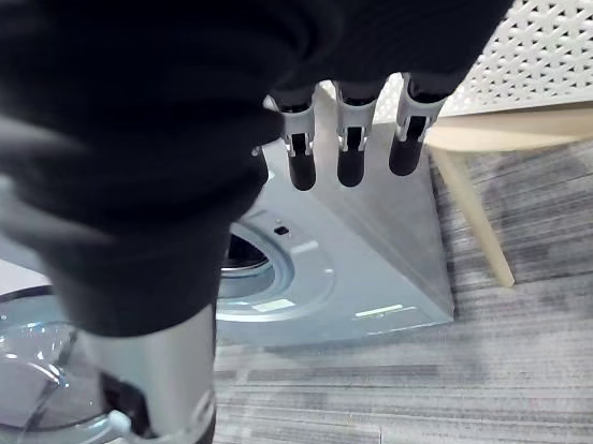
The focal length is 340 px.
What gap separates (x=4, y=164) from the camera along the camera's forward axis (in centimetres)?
4.8

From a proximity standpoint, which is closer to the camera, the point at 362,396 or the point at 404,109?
the point at 404,109

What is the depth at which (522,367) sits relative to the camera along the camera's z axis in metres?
0.513

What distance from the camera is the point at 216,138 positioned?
0.054 metres

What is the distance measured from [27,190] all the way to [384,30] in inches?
2.80

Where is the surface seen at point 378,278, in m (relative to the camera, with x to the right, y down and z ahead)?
(0.118, 0.081, 0.486)

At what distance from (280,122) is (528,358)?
61.2 centimetres

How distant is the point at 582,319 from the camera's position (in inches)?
19.67

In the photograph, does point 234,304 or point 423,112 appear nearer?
point 423,112

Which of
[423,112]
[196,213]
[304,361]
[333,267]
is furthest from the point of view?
[304,361]

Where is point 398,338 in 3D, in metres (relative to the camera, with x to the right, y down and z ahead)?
(0.195, 0.225, 0.649)

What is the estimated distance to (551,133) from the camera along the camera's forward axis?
0.322 metres

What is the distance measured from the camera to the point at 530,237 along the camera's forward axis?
59.9 centimetres

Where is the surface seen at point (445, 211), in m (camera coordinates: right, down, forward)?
(0.314, -0.021, 0.722)

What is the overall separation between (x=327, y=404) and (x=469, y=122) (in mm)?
584

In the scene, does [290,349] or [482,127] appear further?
[290,349]

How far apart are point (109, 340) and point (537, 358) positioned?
2.044 feet

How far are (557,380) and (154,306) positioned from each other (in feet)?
2.025

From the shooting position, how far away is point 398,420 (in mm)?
579

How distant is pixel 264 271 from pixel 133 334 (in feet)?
1.719

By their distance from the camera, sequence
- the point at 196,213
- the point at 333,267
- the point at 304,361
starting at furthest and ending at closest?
the point at 304,361, the point at 333,267, the point at 196,213

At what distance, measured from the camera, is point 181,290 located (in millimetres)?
63

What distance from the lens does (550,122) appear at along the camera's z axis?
1.060 feet
